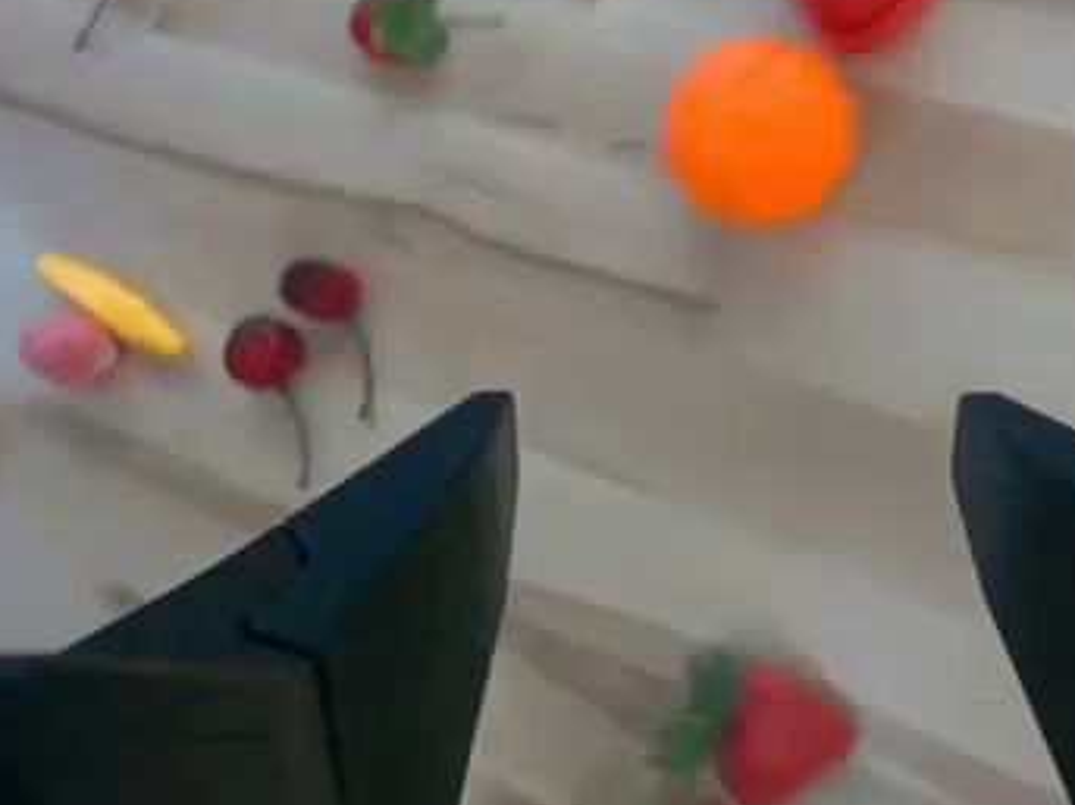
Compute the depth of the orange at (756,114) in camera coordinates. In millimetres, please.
261 mm
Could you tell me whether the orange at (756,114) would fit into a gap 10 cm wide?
Yep
